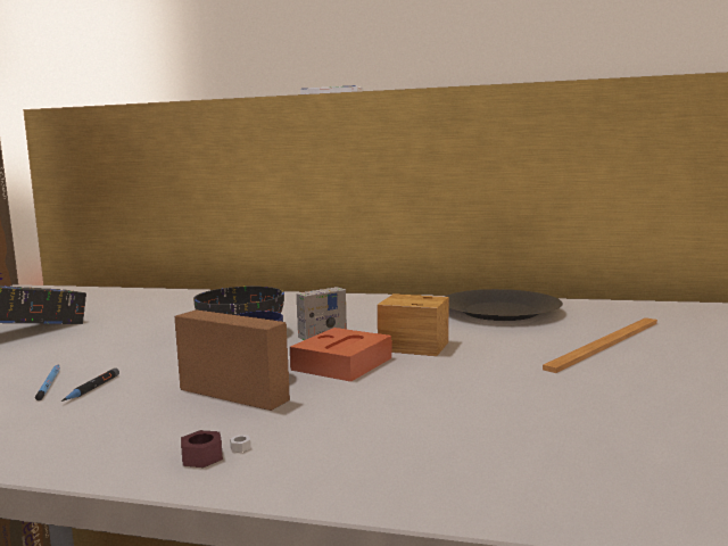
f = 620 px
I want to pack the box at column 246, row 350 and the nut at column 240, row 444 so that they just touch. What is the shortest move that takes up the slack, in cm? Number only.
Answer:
7.4
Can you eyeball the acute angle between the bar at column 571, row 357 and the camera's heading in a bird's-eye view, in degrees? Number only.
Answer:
46
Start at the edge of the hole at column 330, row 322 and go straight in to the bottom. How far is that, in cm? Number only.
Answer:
1.8
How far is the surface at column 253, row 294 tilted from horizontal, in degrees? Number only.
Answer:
82
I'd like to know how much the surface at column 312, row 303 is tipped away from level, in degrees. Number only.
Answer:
90
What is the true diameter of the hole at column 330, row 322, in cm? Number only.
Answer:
1.6
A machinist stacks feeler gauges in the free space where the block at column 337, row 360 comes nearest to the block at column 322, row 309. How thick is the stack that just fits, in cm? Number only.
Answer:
5.6
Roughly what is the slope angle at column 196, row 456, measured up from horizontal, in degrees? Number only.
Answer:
90
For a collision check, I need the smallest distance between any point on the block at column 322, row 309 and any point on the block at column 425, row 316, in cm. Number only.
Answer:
7.2
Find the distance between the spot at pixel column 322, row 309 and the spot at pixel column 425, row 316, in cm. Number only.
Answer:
16.3
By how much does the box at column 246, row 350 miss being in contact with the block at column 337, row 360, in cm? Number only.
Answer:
7.6
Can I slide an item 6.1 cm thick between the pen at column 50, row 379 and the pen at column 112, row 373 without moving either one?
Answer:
no
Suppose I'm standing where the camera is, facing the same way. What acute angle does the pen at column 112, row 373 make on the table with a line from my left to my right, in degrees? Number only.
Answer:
77
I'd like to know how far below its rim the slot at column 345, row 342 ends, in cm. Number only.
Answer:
0.4
